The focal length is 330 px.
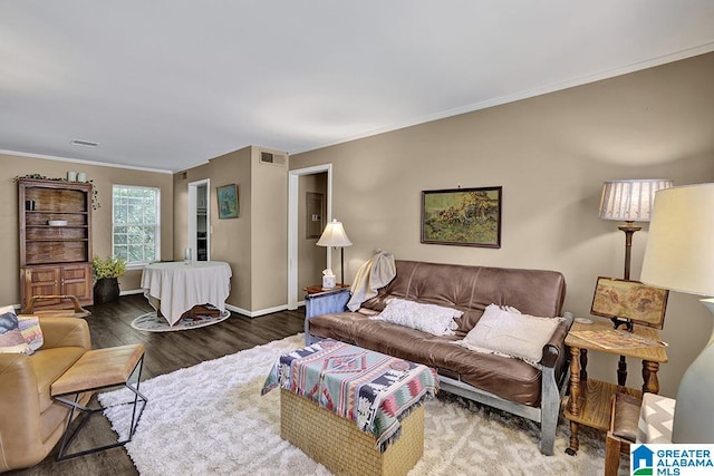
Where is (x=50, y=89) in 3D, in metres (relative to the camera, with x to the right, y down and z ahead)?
(-2.59, -1.25, 2.83)

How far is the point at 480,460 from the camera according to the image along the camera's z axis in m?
1.90

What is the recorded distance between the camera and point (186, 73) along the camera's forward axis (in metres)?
2.53

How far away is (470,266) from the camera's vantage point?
10.3 feet

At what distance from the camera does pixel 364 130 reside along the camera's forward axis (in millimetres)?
4012

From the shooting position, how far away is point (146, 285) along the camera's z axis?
4.34 meters

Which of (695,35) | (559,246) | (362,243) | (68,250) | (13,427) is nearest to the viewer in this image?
(13,427)

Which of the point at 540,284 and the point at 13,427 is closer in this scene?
the point at 13,427

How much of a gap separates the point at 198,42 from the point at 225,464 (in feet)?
8.26

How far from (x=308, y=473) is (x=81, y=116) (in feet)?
13.3

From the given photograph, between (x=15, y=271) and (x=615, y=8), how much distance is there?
7.69m

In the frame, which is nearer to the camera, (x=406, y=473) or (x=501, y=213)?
(x=406, y=473)

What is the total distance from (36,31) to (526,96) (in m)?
3.46

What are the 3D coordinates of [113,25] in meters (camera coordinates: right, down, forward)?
(-1.41, -1.23, 1.94)

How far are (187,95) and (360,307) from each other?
259 centimetres

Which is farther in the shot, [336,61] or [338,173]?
[338,173]

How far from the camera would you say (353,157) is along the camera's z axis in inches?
168

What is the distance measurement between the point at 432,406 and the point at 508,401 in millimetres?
576

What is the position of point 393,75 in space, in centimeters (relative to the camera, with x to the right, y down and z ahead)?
(28, -125, 257)

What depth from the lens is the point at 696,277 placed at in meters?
0.90

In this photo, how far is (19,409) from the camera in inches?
66.1

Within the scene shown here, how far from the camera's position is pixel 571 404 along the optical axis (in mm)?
1982

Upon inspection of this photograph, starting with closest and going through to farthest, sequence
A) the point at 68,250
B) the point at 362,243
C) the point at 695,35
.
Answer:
the point at 695,35 → the point at 362,243 → the point at 68,250
